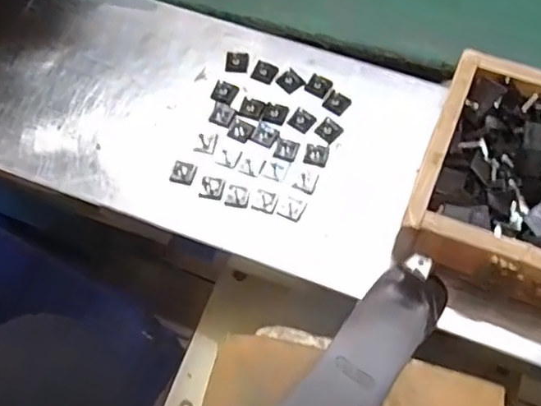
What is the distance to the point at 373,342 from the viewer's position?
37.6 cm

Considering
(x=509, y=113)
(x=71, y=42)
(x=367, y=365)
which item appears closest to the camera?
(x=367, y=365)

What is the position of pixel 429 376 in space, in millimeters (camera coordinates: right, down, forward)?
(99, 107, 364)

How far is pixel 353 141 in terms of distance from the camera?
478mm

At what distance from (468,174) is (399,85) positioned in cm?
11.7

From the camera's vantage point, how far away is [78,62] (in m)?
0.53

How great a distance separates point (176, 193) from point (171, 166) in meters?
0.02

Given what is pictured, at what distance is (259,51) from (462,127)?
0.617 ft

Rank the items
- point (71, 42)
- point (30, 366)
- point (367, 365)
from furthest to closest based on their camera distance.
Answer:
point (71, 42) → point (30, 366) → point (367, 365)

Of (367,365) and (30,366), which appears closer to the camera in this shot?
(367,365)

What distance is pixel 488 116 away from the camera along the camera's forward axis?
16.82 inches

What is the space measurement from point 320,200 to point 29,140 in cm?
24.6

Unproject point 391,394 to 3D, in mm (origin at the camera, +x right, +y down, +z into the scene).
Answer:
(75, 117, 363)

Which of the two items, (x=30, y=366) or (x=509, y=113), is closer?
(x=509, y=113)

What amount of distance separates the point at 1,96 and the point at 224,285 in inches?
10.03

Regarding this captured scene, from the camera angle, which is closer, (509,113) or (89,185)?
(509,113)

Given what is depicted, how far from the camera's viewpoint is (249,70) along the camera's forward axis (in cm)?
50.9

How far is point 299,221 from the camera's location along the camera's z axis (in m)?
0.46

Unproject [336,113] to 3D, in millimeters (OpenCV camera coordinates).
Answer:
(55, -74, 488)

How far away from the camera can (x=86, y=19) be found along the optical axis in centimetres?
54.6

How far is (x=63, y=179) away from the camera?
1.579 ft

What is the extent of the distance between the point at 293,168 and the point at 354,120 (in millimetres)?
67

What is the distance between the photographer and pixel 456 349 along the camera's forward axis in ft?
1.41
